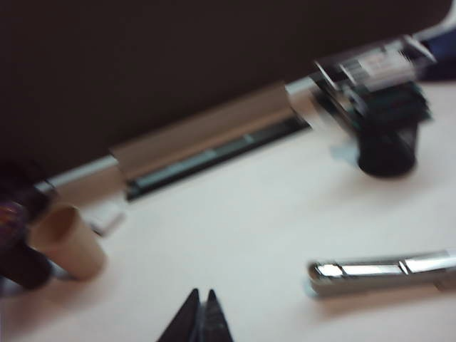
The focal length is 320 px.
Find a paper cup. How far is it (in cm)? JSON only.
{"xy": [75, 251], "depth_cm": 43.2}
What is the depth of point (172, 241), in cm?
48.5
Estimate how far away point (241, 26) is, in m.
0.581
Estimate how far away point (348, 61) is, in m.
0.596
